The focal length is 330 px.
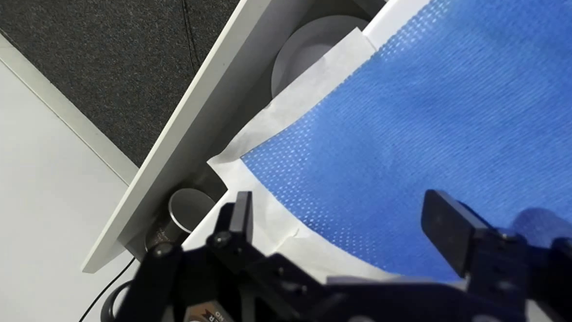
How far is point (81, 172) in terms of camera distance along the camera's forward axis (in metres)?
1.364

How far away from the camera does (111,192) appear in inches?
54.73

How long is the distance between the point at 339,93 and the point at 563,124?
0.121 m

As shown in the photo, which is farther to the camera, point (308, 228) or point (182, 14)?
point (182, 14)

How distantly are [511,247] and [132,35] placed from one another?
1509 mm

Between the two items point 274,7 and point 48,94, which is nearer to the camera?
point 274,7

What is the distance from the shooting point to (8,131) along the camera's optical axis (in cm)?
127.2

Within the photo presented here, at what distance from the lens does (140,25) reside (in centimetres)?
130.3

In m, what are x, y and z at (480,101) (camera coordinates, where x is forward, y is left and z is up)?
(0.196, -0.111, 0.034)

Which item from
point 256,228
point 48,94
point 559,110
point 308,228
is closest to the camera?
point 559,110

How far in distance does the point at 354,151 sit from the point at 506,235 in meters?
0.119

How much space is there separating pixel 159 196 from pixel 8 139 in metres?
1.183

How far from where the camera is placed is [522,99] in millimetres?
189

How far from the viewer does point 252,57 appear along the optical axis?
36.5 cm

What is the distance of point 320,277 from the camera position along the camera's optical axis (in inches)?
10.56

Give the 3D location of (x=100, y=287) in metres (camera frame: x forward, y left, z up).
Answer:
(1.116, 0.640, -0.435)

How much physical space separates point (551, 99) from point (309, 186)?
0.145m

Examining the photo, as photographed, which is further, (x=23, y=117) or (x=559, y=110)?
(x=23, y=117)

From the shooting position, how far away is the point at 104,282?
1133 millimetres

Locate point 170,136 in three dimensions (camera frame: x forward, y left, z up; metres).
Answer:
(0.368, 0.130, 0.028)

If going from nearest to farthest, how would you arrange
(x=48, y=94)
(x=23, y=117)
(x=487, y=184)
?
1. (x=487, y=184)
2. (x=23, y=117)
3. (x=48, y=94)

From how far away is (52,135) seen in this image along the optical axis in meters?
1.392

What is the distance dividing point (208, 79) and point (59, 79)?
1611 mm
